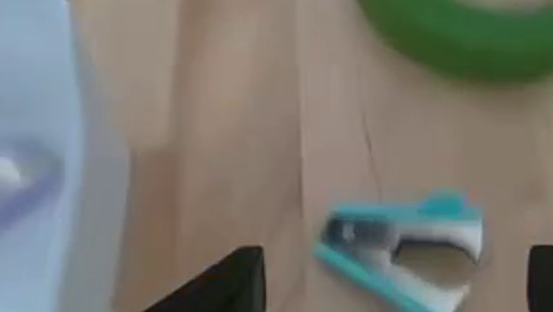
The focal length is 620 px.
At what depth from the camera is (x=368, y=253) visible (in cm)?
21.0

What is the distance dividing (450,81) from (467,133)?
0.024 metres

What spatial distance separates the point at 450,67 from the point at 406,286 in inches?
3.60

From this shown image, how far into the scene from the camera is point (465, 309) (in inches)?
8.23

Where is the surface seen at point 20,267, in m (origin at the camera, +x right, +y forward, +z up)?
(-0.087, 0.223, -0.038)

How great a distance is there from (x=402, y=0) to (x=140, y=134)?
0.114 m

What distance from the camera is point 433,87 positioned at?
0.245 meters

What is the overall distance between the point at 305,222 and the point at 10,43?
0.382 feet

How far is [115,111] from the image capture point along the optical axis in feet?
0.829

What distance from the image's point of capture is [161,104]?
0.827 ft

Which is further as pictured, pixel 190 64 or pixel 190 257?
pixel 190 64

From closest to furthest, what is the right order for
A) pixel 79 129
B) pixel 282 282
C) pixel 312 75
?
pixel 79 129, pixel 282 282, pixel 312 75

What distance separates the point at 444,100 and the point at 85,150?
0.135 metres

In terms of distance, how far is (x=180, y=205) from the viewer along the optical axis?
0.234 metres

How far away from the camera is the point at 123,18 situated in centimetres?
27.1

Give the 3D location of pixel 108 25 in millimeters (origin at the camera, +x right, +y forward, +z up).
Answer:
(-70, 271, 55)

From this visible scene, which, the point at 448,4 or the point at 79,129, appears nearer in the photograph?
the point at 79,129

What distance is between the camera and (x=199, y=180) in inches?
9.34

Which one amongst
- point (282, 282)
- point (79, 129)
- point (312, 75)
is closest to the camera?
point (79, 129)

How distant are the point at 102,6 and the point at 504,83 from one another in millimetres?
171

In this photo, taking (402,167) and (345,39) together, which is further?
(345,39)

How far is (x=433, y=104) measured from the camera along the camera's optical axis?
242mm

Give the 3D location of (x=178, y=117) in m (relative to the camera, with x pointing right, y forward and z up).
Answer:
(-0.037, 0.249, 0.015)
